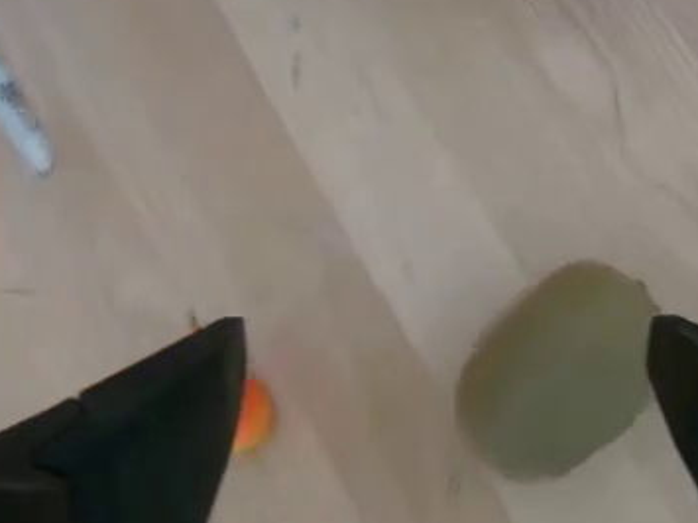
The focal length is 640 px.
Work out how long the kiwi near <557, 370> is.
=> 0.070 m
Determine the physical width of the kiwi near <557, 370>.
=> 0.047 m
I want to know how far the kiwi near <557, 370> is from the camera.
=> 0.176 m
